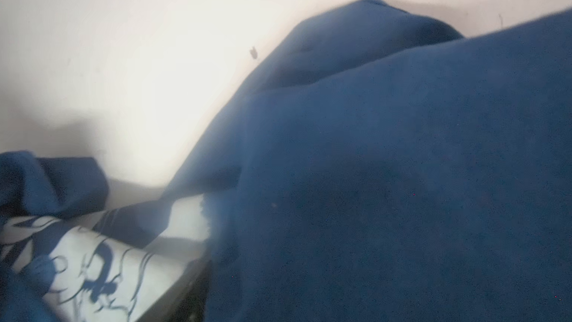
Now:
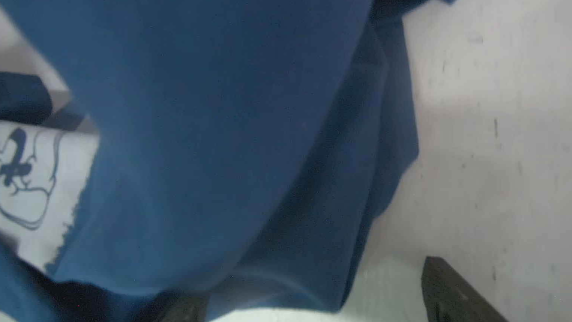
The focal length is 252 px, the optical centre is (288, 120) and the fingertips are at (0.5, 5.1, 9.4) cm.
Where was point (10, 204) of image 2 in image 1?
[94, 320]
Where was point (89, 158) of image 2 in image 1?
[170, 284]
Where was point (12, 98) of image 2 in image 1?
[78, 190]
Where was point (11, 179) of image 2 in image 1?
[98, 297]
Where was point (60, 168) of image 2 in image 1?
[141, 290]
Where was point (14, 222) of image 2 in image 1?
out of view
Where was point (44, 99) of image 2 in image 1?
[102, 188]
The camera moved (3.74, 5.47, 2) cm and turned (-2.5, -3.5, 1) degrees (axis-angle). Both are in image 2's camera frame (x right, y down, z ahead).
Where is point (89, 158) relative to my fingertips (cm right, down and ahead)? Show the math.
In image 1: (170, 284)
Lens distortion: small, but non-square pixels can throw off triangulation
Depth ≈ 11.4 cm
Right of the camera = (x - centre x) · depth / focal length = (89 - 288) · 11.4 / 252 = -9.0 cm
Down from the camera = (y - centre y) · depth / focal length = (158 - 120) · 11.4 / 252 = 1.7 cm
Offset = (right, down, depth) - fingertips = (-9.0, 1.7, 11.4) - (0.5, 5.1, 9.4) = (-9.5, -3.4, 2.0) cm
Between the fingers? no
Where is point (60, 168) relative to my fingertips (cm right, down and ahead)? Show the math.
In image 1: (141, 290)
Lens distortion: small
Corrected for the turn = (141, 290) rotated by (2.5, 3.5, -1) degrees = (167, 272)
Parallax in x = 167 - 60 = 107 px
Pixels from centre = 167 - 288 = -121 px
Depth = (focal length · move right - pixels from centre · move ahead) / parallax = (252 · 3.74 - (-121) · 2) / 107 = (942.48 - (-242)) / 107 = 1184.48 / 107 = 11.1 cm
Right of the camera = (x - centre x) · depth / focal length = (60 - 288) · 11.1 / 252 = -10.0 cm
Down from the camera = (y - centre y) · depth / focal length = (168 - 120) · 11.1 / 252 = 2.1 cm
Offset = (right, down, depth) - fingertips = (-10.0, 2.1, 11.1) - (0.5, 5.1, 9.4) = (-10.5, -3.0, 1.7) cm
Between the fingers? no
